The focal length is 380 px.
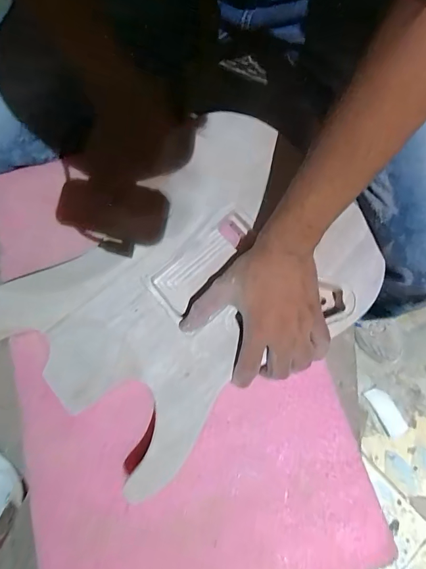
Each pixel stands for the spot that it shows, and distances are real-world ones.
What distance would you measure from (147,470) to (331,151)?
0.33 metres

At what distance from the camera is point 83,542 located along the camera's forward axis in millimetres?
409

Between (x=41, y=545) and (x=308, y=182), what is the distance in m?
0.42

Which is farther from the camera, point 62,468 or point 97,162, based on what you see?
point 97,162

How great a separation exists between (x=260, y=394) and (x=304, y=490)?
0.10 meters

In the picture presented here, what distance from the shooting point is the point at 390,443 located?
796 millimetres

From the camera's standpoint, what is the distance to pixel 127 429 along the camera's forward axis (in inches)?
17.04

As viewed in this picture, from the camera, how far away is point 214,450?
0.43 meters

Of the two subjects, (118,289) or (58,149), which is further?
(58,149)

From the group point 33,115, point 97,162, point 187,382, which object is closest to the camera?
point 187,382

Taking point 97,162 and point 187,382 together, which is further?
point 97,162

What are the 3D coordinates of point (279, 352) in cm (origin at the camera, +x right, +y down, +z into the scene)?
(6.6, 6.3, 37.9)

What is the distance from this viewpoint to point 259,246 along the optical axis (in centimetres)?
37.5

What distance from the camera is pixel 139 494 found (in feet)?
1.23

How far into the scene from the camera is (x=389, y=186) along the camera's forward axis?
369 millimetres

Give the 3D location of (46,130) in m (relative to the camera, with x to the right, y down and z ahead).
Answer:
(-0.206, -0.193, 0.454)

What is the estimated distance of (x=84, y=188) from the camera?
18.94 inches

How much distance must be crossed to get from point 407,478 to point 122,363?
682mm

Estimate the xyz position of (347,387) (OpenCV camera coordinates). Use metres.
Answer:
(0.152, 0.112, 0.440)

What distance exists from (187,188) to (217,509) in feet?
1.10

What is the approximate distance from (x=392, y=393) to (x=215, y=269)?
23.10 inches

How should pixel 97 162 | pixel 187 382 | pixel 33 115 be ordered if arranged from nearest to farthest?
pixel 187 382 → pixel 33 115 → pixel 97 162

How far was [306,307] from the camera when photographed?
0.38m
